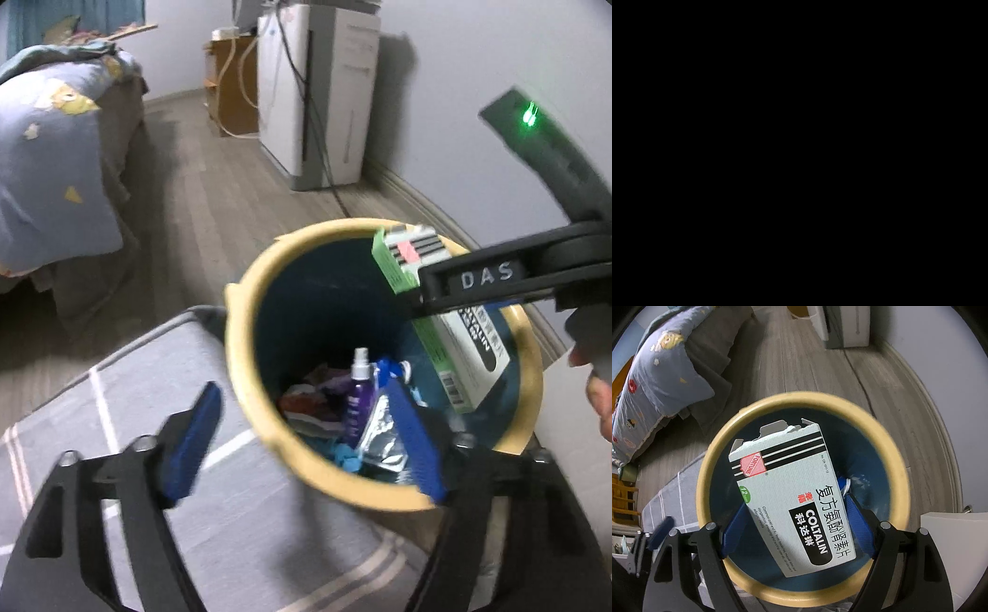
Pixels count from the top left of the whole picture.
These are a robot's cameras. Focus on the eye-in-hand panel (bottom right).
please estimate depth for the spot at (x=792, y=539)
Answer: Depth: 10.2 centimeters.
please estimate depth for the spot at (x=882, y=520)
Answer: Depth: 13.2 centimeters.
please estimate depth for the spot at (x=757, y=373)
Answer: Depth: 59.4 centimeters.
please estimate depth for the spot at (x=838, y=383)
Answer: Depth: 47.0 centimeters.
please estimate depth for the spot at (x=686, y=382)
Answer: Depth: 30.9 centimeters.
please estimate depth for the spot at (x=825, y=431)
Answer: Depth: 20.2 centimeters.
